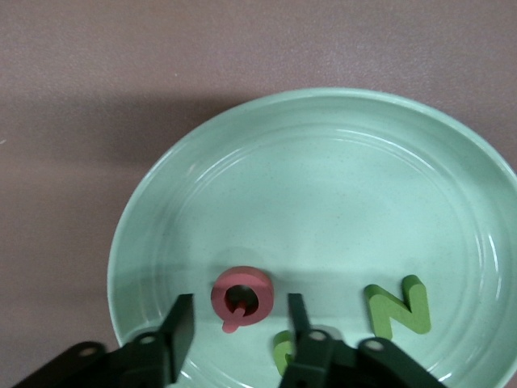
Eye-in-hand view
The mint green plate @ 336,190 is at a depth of 150 millimetres.
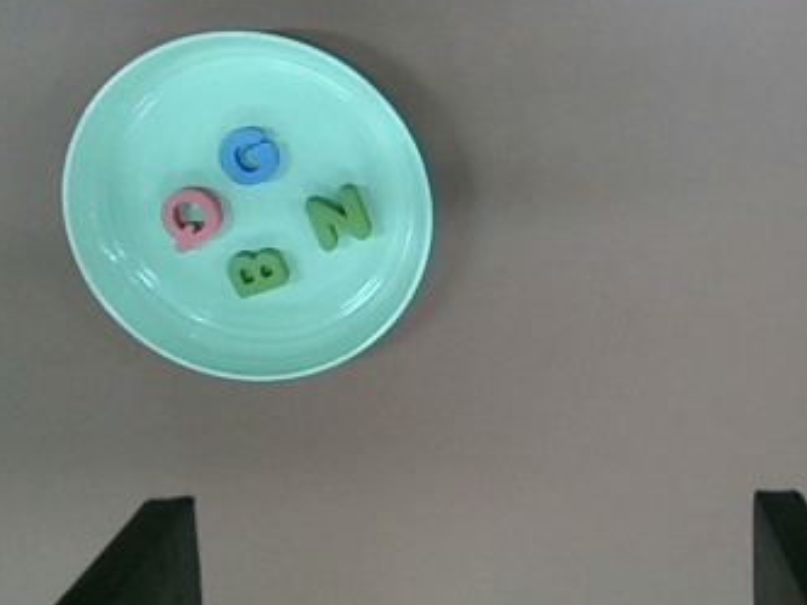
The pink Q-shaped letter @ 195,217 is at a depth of 528 millimetres.
